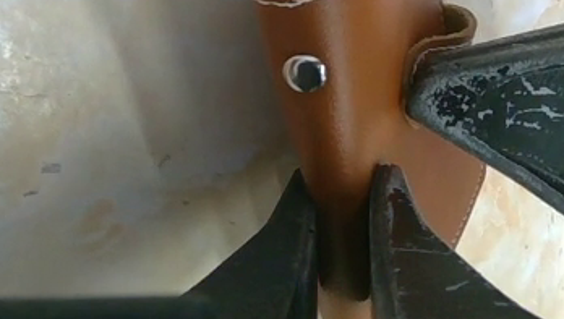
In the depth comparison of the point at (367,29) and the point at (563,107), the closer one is the point at (367,29).
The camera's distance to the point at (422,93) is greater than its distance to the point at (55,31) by 1.2 inches.
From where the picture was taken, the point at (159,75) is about 5.2 inches away.
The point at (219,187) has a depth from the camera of 5.8 inches.
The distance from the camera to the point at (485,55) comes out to 5.6 inches.
